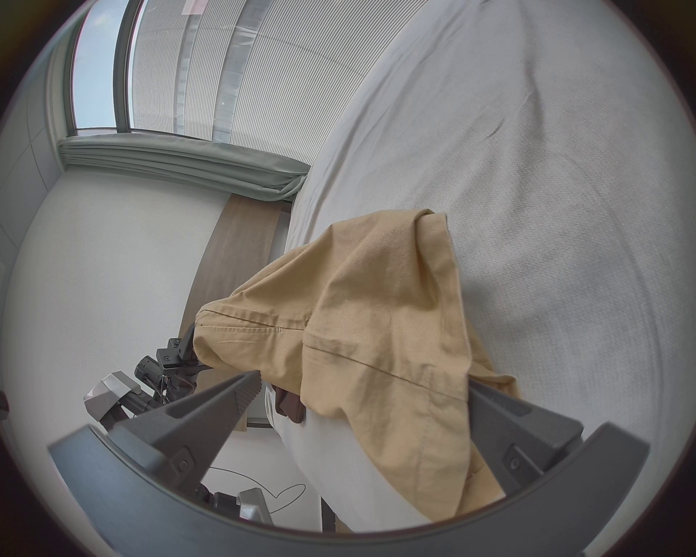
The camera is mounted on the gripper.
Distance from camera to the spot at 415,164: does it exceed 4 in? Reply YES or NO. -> YES.
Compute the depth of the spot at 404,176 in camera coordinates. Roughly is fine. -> 23 cm.
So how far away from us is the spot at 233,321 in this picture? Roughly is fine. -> 23 cm.
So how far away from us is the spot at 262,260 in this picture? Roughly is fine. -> 108 cm.
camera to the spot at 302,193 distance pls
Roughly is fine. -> 106 cm.
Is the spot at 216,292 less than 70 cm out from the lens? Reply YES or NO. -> NO.
